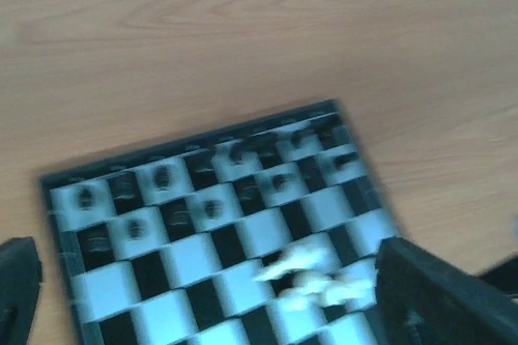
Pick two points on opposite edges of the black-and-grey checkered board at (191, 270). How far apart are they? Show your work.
True size ≈ 27.0 cm
Edges: (74, 298), (394, 223)
Size in pixels = √((394 − 74)² + (298 − 223)²) = 329 px
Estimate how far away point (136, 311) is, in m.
0.280
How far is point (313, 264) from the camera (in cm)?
32.2
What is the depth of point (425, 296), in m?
0.076
